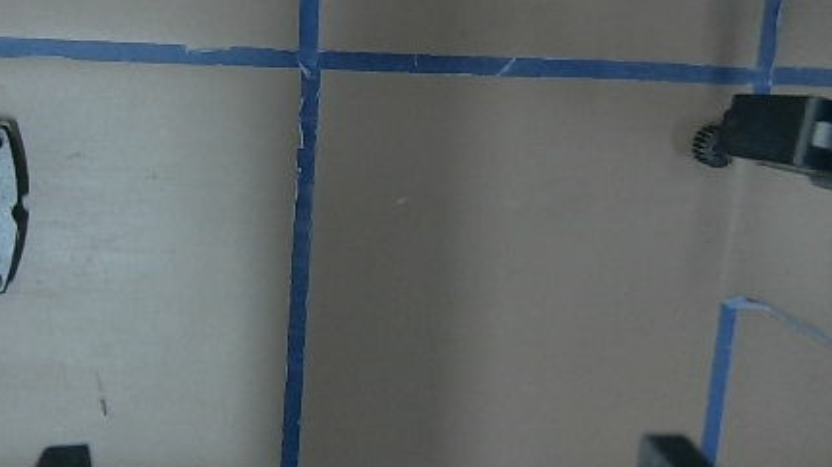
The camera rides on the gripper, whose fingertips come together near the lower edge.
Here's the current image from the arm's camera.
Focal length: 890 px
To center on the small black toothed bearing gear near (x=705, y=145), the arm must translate right.
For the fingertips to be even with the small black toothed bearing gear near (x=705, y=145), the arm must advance 0.322 metres.
